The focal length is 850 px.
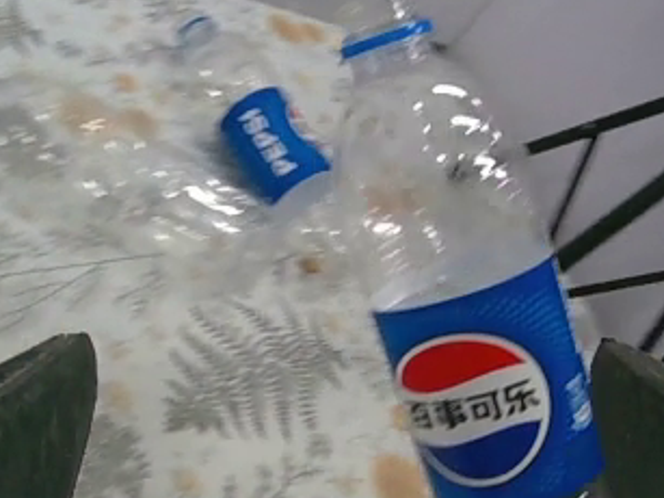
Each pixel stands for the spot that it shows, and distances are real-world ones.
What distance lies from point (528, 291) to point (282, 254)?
356 millimetres

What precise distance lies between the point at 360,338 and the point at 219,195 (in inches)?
5.54

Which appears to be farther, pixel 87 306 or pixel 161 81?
pixel 161 81

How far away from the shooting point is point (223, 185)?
60.6 cm

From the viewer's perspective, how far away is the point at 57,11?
60.7 cm

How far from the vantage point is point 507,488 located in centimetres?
27.2

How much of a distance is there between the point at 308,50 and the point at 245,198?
0.245 m

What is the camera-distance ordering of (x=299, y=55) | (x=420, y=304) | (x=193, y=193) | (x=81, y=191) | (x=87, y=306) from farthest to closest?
(x=299, y=55)
(x=193, y=193)
(x=81, y=191)
(x=87, y=306)
(x=420, y=304)

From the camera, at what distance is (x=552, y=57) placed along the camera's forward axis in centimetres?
93.2

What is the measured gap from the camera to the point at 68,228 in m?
0.497

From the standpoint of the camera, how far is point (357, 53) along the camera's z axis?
27.0cm

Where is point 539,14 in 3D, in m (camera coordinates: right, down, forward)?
(0.232, -0.262, 0.943)

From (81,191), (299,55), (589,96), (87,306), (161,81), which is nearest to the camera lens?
(87,306)

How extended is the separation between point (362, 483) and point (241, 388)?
9.6 centimetres

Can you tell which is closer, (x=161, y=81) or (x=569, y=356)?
(x=569, y=356)

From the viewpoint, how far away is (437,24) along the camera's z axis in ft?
3.232

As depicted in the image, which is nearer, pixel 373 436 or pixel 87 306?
pixel 87 306

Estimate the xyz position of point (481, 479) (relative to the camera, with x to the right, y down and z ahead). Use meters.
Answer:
(0.049, 0.075, 0.274)

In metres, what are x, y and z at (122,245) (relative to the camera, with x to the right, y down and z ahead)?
(-0.126, -0.002, 0.514)

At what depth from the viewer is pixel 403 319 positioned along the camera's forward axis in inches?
10.60

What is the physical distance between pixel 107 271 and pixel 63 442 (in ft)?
1.212

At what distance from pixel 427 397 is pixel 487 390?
2.0 cm

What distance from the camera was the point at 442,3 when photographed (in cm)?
95.5
